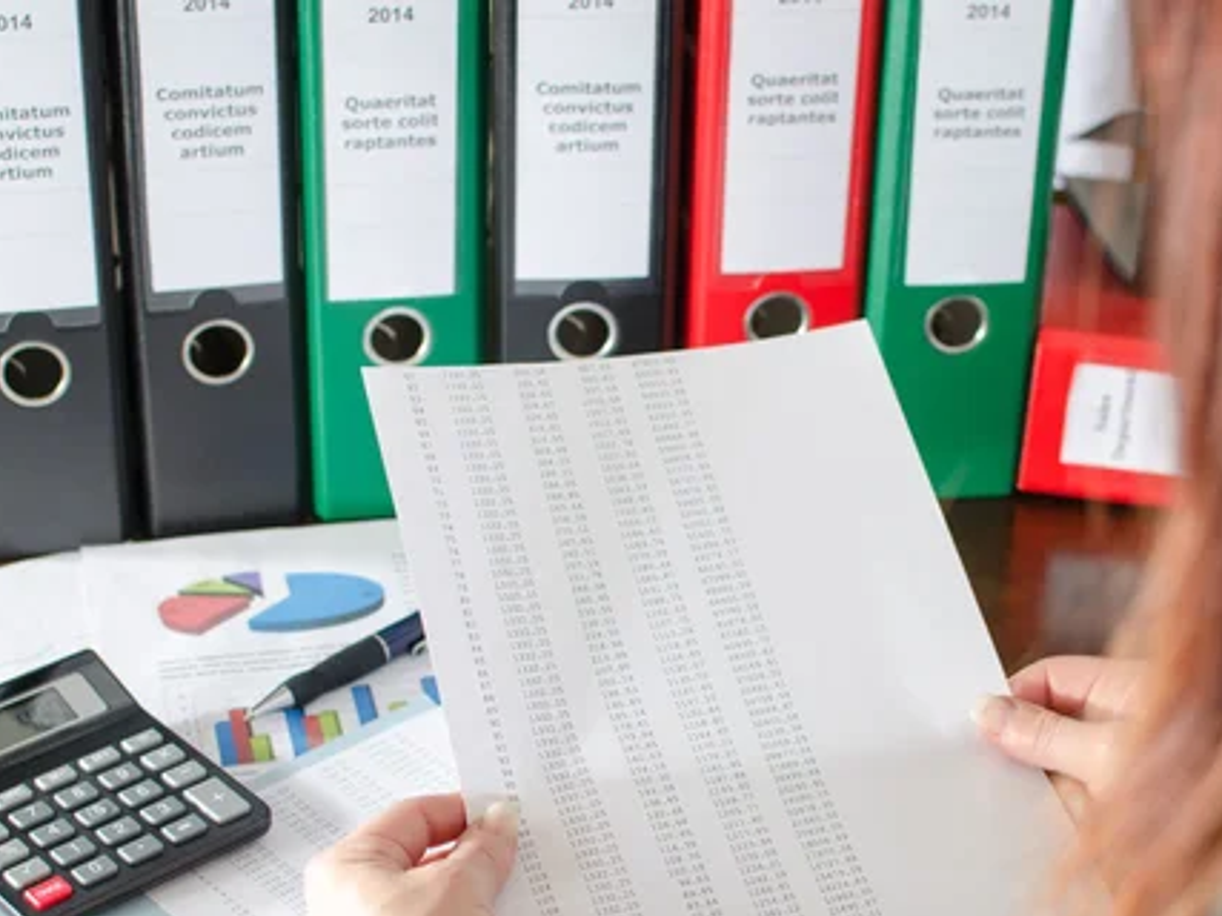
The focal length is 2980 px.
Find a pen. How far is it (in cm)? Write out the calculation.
Location: (344, 665)
Opposite edges: (247, 717), (422, 625)
Size in the image = sqrt((422 - 247)**2 + (717 - 625)**2) = 198 px
Actual size ~ 7.3 cm
Distance = focal length * actual size / size in the image = 2980 * 7.3 / 198 = 109.9 cm
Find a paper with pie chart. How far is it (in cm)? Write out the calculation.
Location: (253, 631)
Opposite edges: (87, 622), (430, 662)
Size in the image = sqrt((430 - 87)**2 + (662 - 622)**2) = 345 px
Actual size ~ 13.2 cm
Distance = focal length * actual size / size in the image = 2980 * 13.2 / 345 = 114.0 cm
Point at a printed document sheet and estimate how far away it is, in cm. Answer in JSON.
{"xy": [716, 697], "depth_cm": 100.5}
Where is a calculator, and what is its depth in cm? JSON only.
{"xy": [61, 791], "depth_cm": 100.5}
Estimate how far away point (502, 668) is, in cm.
98.5
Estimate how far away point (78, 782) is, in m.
1.010
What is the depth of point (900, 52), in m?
1.136
